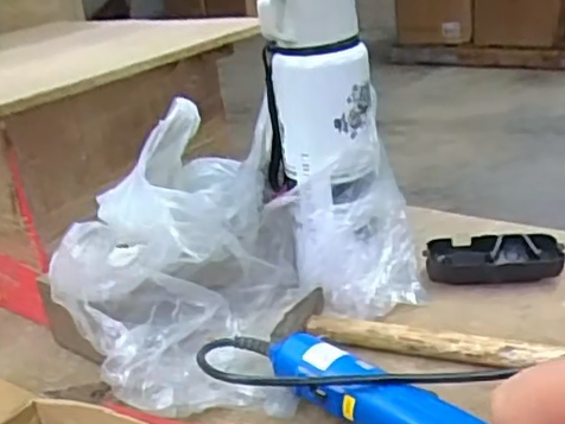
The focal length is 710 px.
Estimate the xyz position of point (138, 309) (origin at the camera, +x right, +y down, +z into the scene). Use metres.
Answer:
(-0.103, 0.070, 0.505)

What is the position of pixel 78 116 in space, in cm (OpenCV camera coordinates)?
(-15.8, -7.3, 56.2)

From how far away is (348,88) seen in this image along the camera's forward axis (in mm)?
536

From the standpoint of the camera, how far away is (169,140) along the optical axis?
0.56 meters

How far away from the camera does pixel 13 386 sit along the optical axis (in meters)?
0.51

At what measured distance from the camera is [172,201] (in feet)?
1.79

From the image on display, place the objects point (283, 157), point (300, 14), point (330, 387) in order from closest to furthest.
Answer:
point (330, 387) → point (300, 14) → point (283, 157)

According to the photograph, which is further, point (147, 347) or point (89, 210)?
point (89, 210)

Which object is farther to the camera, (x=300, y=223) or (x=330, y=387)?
(x=300, y=223)

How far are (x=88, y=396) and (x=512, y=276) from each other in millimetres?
341

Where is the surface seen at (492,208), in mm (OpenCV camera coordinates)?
(702, -11, 2378)

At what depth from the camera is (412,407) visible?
406mm

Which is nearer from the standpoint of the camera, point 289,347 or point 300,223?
point 289,347

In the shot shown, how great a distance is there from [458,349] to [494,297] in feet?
0.32

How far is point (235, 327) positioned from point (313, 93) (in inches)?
7.45

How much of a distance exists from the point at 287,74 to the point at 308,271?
0.16 meters

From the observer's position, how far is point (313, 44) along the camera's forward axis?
0.54 metres

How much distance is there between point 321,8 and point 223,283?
22.0 centimetres

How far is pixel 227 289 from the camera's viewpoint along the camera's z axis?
57.0cm

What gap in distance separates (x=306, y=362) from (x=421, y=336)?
0.10 m

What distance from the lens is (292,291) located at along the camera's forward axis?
612 mm

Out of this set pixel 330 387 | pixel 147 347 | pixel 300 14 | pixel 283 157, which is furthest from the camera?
pixel 283 157

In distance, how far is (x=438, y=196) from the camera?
2.43 m
